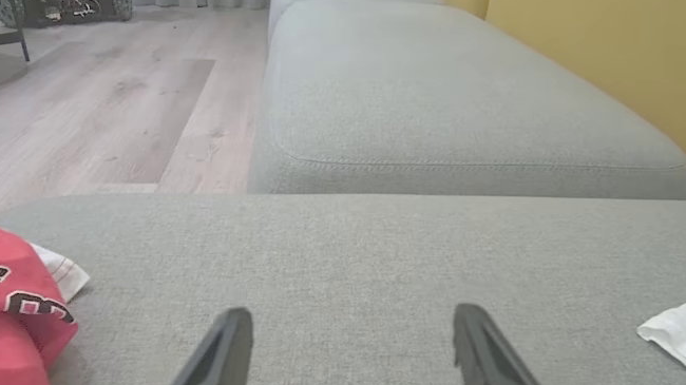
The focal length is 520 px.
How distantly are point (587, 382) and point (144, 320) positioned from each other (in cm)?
23.0

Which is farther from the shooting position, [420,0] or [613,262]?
[420,0]

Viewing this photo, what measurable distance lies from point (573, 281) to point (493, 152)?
0.318 meters

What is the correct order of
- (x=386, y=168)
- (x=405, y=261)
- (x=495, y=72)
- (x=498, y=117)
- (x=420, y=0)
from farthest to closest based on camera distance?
1. (x=420, y=0)
2. (x=495, y=72)
3. (x=498, y=117)
4. (x=386, y=168)
5. (x=405, y=261)

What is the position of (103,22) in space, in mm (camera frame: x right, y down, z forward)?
(-1305, -919, 2990)

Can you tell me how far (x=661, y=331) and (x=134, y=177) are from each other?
1.232 m

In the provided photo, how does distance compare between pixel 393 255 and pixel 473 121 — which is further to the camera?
pixel 473 121

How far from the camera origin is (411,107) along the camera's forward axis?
679mm

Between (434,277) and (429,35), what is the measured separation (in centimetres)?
81.2

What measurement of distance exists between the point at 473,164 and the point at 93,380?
47.2 centimetres

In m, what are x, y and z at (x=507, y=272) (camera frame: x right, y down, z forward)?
(0.103, 0.050, 0.318)

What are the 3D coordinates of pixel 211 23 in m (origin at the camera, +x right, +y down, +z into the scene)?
(-0.739, -0.940, 3.097)

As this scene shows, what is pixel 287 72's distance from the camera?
865 millimetres

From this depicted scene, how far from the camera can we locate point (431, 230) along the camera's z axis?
37.3 cm

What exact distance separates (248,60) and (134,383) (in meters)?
2.285

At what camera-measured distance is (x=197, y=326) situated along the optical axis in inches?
10.53

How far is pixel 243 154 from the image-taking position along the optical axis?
144.6cm

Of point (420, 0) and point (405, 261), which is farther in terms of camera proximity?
point (420, 0)

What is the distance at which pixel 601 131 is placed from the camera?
0.663m

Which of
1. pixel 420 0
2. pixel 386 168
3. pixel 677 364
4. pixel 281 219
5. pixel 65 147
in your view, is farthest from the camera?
pixel 420 0

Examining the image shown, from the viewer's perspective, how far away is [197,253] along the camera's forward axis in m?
0.335

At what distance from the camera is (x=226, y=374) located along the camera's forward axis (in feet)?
0.278

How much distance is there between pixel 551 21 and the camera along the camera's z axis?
116.8 cm
